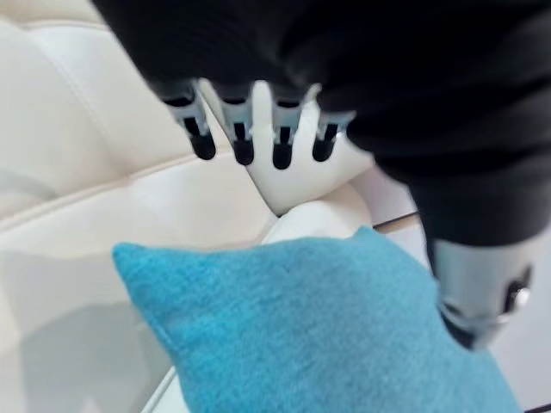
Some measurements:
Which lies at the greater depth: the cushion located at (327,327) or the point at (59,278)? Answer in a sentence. The farther one is the point at (59,278).
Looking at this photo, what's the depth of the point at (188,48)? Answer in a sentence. I'd estimate 2.4 inches.
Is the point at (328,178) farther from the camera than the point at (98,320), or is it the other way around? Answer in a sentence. The point at (328,178) is the farther one.
